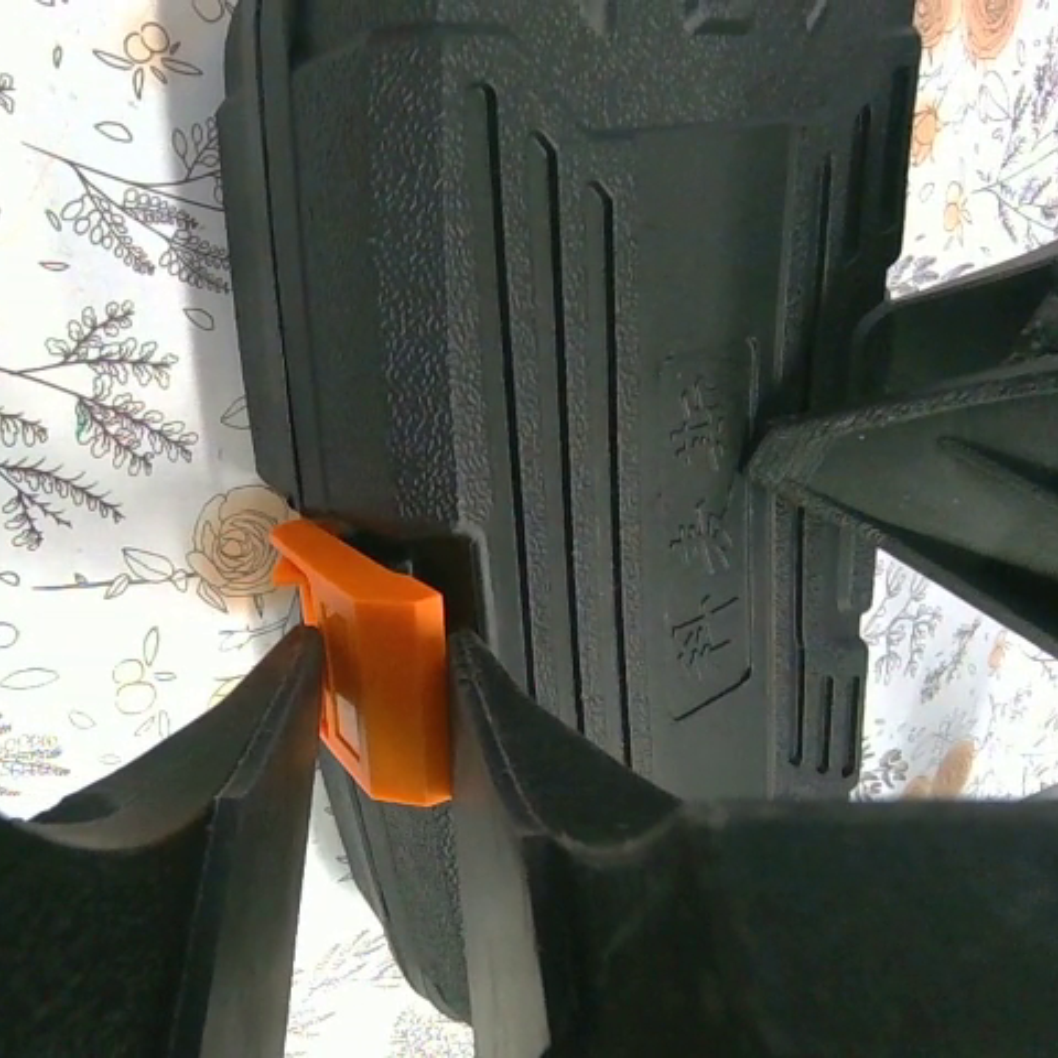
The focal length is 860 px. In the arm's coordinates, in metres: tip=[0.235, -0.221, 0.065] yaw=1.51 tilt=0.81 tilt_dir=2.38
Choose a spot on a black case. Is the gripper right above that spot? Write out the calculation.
Black case: at (556, 243)
Where the gripper would land: (246, 564)
Gap right in the picture ≈ 0.028 m
Gap up in the picture ≈ 0.067 m
Picture right, in the arm's axes = (cos(yaw), sin(yaw)) = (cos(1.51), sin(1.51)) = (0.061, 0.998)
Picture up, in the arm's axes = (-sin(yaw), cos(yaw)) = (-0.998, 0.061)
Move = gap right × picture right + gap up × picture up = 0.028 × (0.061, 0.998) + 0.067 × (-0.998, 0.061) = (-0.065, 0.032) m
New position = tip + move = (0.235, -0.221) + (-0.065, 0.032) = (0.170, -0.189) m
Length of the move = √((-0.065)² + 0.032²) = 0.072 m
Lined up (within 0.02 m)? 0.072 ≥ 0.02, so no
